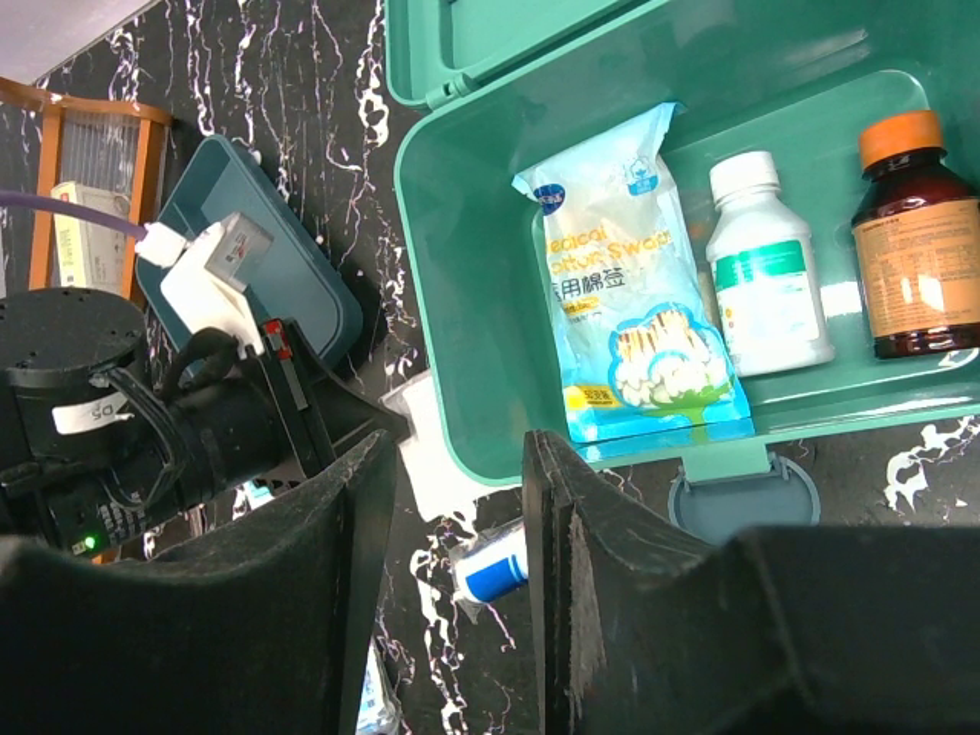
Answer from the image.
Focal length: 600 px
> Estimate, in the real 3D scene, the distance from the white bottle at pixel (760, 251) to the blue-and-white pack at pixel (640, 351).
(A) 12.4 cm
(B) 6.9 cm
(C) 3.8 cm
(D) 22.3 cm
B
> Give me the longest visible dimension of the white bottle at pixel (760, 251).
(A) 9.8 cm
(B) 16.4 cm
A
